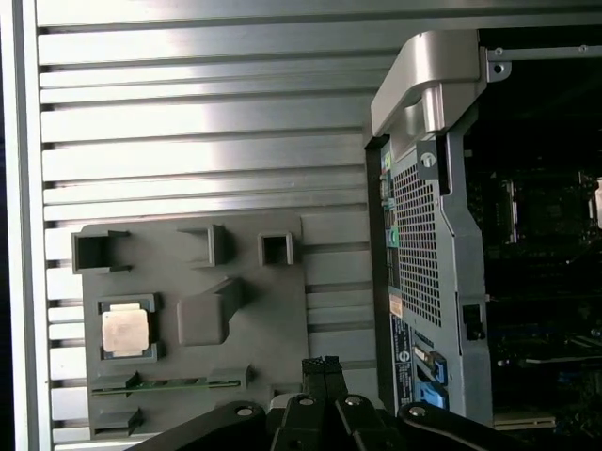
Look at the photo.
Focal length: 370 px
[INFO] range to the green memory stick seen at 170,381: 14 inches.
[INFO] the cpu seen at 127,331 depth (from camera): 14 inches.
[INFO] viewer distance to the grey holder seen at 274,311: 15 inches.
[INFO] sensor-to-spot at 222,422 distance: 4 inches.
